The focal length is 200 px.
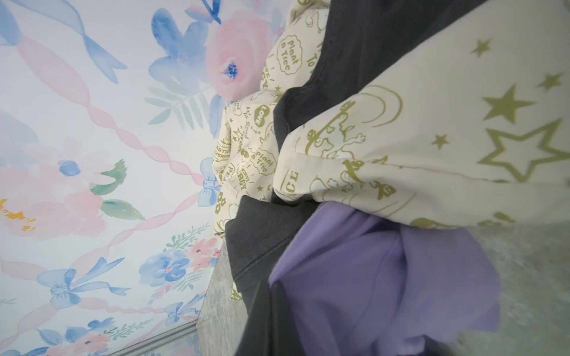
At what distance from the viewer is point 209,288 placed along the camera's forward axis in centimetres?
69.6

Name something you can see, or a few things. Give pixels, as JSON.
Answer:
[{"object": "purple cloth", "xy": [385, 277]}]

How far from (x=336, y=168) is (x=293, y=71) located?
183mm

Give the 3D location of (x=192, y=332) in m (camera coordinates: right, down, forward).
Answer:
(-0.326, 0.610, 0.843)

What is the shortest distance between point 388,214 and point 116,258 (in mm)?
611

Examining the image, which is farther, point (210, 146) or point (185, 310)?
point (185, 310)

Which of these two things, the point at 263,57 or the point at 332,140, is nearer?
the point at 332,140

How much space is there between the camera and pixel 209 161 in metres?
0.470

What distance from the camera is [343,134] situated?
138mm

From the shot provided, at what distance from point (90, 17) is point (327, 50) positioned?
0.314 m

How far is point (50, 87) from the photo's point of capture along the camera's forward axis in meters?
0.284

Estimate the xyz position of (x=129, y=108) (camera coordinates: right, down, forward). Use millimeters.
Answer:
(-240, -112, 342)

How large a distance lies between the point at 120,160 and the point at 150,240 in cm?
22.8

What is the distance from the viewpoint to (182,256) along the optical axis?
602 millimetres

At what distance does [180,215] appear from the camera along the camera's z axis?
51.5cm

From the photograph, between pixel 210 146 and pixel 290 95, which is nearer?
pixel 290 95

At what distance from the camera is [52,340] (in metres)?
0.540

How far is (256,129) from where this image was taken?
29.1 cm
